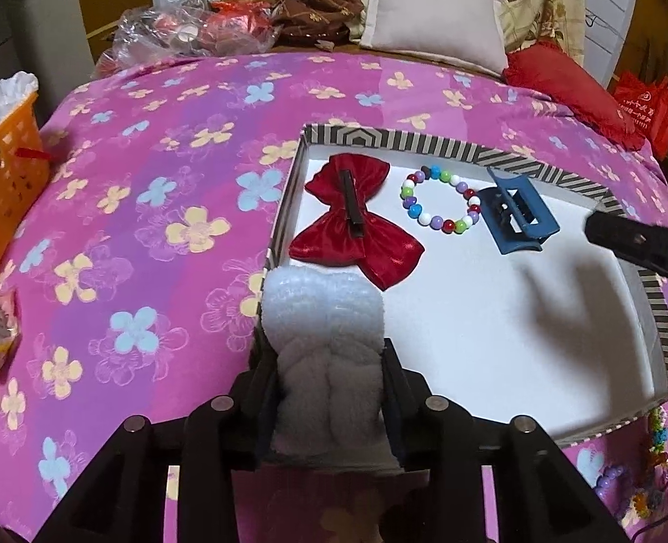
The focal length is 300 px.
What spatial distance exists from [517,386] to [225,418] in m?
0.161

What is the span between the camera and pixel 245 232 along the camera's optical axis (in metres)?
0.199

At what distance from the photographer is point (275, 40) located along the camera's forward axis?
0.548 metres

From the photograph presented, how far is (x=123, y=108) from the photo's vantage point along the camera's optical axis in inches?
12.53

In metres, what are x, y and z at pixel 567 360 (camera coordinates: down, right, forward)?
(0.061, 0.160, 0.153)

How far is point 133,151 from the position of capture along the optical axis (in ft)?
0.843

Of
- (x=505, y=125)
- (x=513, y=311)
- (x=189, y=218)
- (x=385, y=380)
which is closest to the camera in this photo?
(x=385, y=380)

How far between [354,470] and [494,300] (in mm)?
134

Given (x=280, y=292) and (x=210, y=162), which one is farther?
(x=210, y=162)

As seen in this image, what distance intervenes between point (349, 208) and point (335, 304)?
89 millimetres

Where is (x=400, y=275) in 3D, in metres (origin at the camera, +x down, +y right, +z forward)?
(0.002, 0.040, 0.176)

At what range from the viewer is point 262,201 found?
21.5cm

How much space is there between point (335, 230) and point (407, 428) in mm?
128

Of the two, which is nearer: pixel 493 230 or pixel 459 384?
pixel 459 384

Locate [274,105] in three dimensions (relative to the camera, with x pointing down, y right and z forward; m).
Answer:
(-0.193, -0.068, 0.305)

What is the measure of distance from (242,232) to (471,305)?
0.159 meters

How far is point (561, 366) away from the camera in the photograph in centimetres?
15.1

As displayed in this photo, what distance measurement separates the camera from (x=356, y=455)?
0.124 meters

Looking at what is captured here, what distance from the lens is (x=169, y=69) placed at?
420 millimetres

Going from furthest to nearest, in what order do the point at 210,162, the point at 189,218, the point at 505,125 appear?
the point at 505,125 → the point at 210,162 → the point at 189,218

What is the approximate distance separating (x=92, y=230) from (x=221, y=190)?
126mm

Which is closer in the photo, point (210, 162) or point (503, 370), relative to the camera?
point (503, 370)

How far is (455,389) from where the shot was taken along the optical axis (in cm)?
14.6
